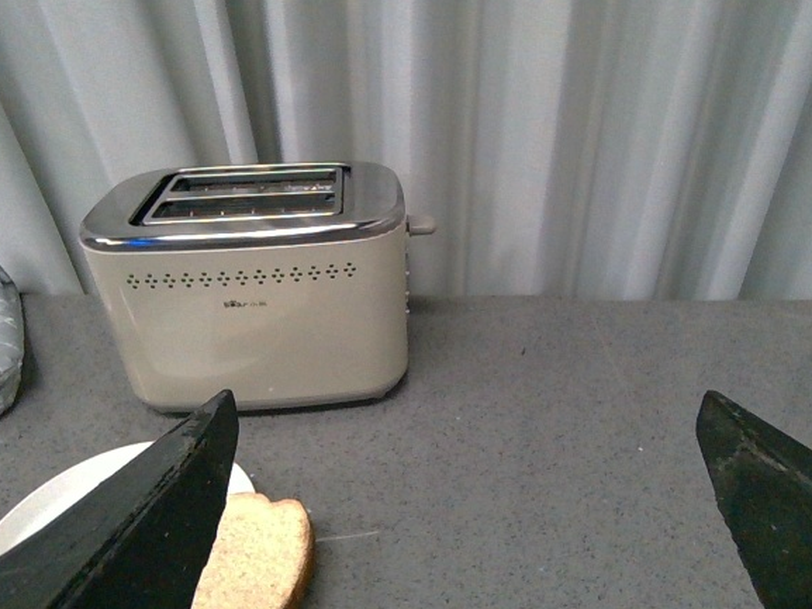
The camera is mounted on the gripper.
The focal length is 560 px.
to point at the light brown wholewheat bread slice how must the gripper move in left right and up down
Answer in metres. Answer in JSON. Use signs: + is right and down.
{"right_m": -0.101, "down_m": 0.252}
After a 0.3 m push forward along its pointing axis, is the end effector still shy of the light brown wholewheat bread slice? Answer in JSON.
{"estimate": false}
